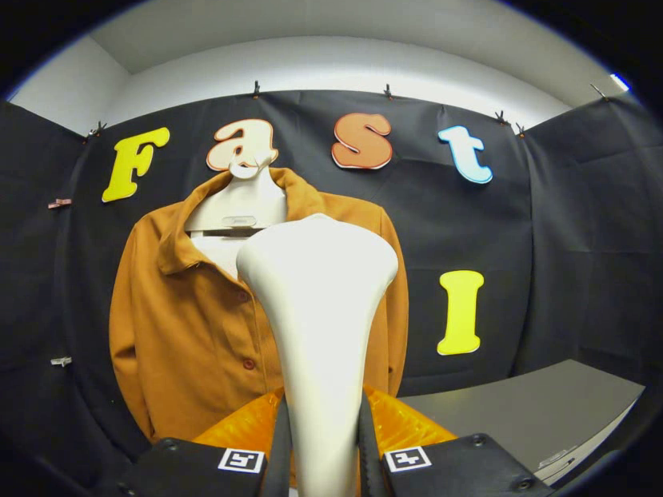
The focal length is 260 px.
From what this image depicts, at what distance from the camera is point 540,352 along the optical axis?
0.691 m

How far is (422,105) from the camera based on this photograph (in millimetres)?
866

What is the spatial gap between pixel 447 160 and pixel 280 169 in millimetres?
703

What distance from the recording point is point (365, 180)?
2.600 ft

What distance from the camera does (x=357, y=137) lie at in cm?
80.6

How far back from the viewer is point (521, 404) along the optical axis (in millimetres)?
276

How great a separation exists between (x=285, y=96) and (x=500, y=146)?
0.887 meters

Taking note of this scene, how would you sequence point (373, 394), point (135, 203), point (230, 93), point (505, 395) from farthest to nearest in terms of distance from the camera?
point (230, 93) > point (135, 203) > point (505, 395) > point (373, 394)

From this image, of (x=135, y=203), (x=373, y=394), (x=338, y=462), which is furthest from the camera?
(x=135, y=203)

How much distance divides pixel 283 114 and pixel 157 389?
0.934 metres

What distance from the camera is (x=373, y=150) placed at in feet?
2.643

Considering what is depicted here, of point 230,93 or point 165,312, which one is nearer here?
point 165,312

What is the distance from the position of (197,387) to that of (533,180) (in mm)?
1320

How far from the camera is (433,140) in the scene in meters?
0.835

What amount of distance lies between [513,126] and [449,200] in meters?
0.735

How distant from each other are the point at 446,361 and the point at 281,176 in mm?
801

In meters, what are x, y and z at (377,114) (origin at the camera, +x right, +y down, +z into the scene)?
(0.166, -0.565, 0.829)

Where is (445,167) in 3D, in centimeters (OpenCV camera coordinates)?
(39.5, -33.6, 82.1)

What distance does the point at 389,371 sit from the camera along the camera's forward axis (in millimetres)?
285

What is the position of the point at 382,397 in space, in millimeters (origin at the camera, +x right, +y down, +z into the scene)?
(26, 84, 109)

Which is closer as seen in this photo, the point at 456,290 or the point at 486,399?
the point at 486,399

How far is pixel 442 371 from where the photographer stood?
2.391 ft

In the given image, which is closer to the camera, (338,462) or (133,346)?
(338,462)
